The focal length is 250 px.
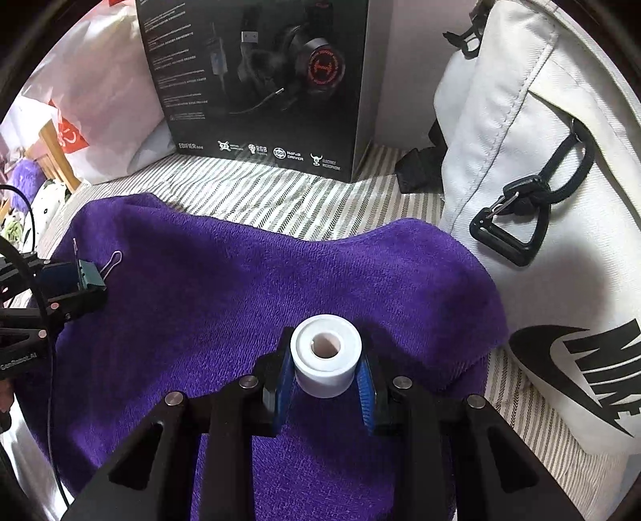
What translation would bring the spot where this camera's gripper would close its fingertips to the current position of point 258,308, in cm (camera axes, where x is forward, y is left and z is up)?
(0.4, 3.9, 1.6)

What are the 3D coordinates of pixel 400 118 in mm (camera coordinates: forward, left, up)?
(210, -76, 159)

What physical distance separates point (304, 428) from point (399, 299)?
0.078 meters

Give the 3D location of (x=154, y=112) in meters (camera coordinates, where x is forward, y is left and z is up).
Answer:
(0.178, 0.189, 0.176)

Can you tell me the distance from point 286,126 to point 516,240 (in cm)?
17.4

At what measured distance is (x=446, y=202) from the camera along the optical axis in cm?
11.9

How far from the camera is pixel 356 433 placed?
0.335ft

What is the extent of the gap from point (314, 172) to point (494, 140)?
0.154 meters

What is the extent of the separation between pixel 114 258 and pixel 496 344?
0.264 meters

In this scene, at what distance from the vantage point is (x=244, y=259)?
0.419 feet

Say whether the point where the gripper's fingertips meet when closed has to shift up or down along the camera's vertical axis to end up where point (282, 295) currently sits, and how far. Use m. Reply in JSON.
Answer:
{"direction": "up", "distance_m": 0.024}

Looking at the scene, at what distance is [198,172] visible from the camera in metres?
0.213

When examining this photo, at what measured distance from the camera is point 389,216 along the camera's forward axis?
0.183 m

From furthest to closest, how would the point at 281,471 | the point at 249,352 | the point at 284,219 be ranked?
the point at 284,219, the point at 249,352, the point at 281,471

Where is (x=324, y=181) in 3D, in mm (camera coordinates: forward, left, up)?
(202, 1, 79)

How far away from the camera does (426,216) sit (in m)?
0.185

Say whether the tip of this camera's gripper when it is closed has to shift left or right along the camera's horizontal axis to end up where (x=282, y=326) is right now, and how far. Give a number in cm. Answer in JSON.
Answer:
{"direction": "left", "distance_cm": 2.4}

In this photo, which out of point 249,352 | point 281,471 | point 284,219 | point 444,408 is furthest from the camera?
point 284,219

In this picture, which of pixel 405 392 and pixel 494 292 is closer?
pixel 405 392

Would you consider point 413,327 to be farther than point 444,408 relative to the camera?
Yes

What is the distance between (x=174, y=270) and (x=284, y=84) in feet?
0.494

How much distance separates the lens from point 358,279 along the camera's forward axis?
115 millimetres

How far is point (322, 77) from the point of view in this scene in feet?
0.408

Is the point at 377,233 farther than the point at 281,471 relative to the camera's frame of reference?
Yes

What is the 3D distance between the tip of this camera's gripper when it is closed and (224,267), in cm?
7.2

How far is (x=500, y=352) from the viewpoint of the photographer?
0.411 feet

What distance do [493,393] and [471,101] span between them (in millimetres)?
162
